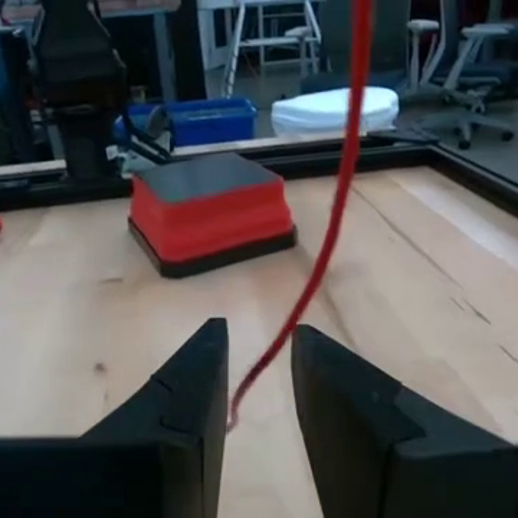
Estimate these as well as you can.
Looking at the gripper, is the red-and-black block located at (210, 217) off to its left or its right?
The red-and-black block located at (210, 217)? left.
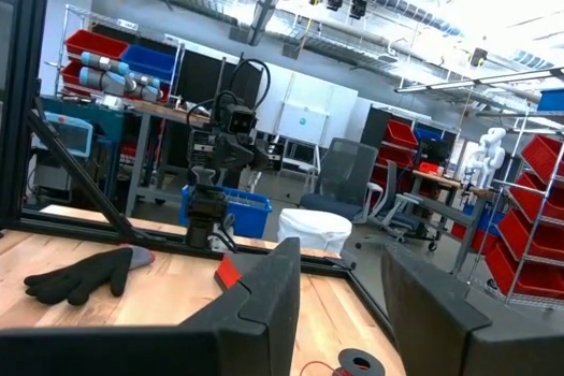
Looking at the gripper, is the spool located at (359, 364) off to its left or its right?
The spool located at (359, 364)? right.
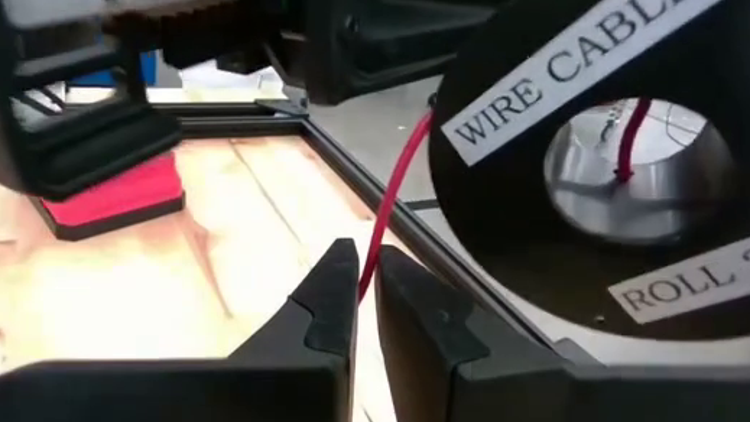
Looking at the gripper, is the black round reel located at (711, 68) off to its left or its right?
The black round reel located at (711, 68)? right.
